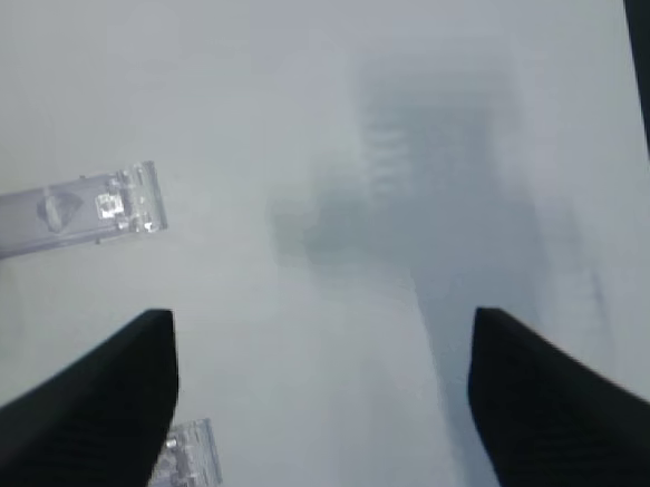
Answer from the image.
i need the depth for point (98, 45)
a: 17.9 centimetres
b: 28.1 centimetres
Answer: b
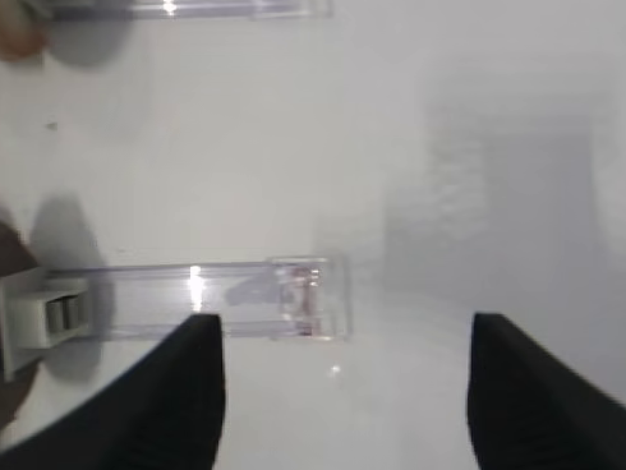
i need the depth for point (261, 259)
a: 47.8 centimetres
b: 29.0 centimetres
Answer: b
